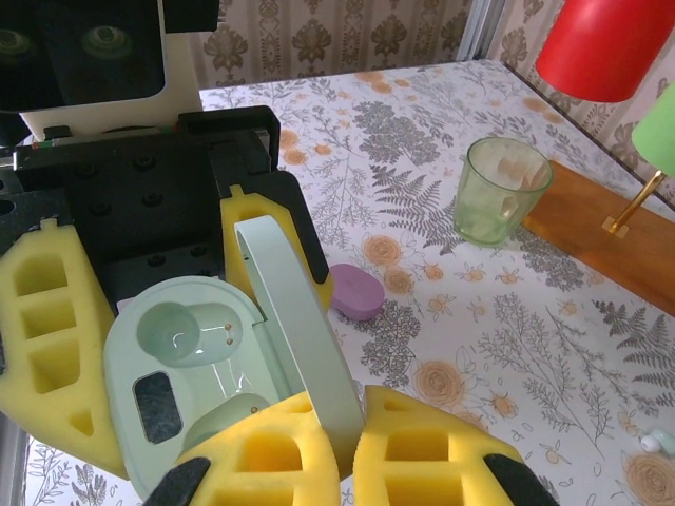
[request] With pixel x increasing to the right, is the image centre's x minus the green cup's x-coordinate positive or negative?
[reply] Negative
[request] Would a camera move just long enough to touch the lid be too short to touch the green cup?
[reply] Yes
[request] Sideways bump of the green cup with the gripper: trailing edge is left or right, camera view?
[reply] Left
